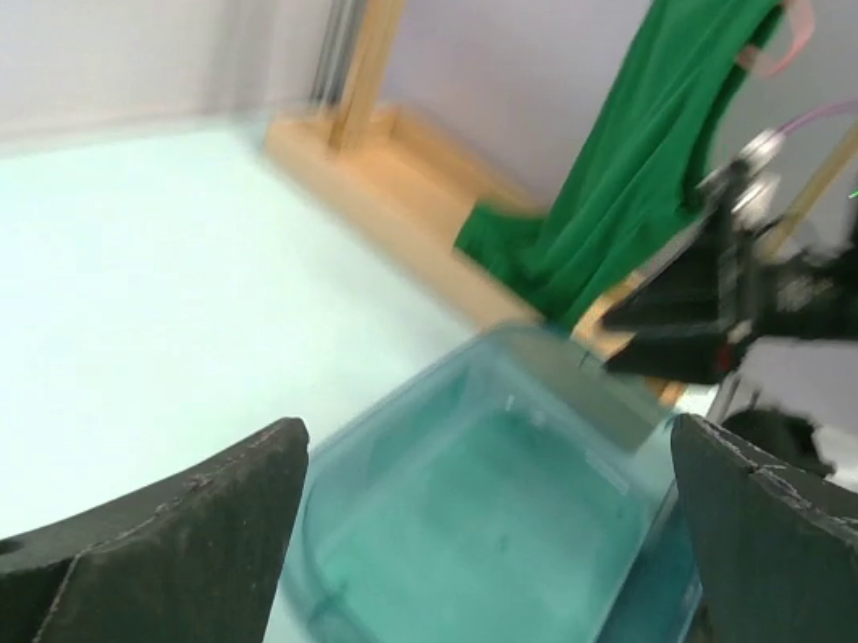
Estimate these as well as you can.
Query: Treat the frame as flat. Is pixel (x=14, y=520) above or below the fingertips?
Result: below
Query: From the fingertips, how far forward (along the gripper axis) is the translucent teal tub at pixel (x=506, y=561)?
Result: 11 cm
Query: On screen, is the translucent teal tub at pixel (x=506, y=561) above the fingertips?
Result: no
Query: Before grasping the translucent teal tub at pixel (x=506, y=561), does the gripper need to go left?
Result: no
